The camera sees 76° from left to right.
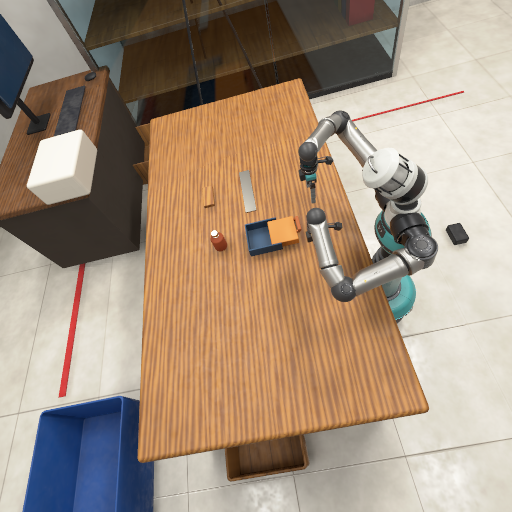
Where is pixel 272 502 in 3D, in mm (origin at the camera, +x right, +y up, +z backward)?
(87, -1302, -1729)

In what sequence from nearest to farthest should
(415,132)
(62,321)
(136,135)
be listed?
1. (62,321)
2. (415,132)
3. (136,135)

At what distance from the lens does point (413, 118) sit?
2.901 metres

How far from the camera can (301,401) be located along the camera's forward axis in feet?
4.035

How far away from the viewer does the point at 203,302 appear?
1.517 m

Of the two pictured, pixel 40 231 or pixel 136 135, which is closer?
pixel 40 231

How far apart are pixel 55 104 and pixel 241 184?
1.928 meters

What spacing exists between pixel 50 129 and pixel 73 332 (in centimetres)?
154.4

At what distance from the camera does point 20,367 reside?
2.422 meters

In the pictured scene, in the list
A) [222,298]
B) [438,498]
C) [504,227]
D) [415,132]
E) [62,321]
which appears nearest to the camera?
[222,298]

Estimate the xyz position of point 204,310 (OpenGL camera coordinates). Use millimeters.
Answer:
(-235, -249, -1496)

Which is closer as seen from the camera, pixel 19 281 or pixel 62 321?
pixel 62 321

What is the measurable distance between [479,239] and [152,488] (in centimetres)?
257.2

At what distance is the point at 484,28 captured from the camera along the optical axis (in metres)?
3.330

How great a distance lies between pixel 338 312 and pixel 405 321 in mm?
922

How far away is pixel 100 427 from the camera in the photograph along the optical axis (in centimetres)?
208.4

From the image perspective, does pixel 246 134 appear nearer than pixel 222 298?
No

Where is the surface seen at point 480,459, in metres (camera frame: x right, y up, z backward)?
(1.133, -1.027, -1.652)

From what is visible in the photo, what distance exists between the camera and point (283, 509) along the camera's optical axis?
1.705 m

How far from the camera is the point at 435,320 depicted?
6.638 feet

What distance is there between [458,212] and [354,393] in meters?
1.789

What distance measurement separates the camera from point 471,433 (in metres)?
1.711

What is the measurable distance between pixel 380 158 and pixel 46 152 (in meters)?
1.982
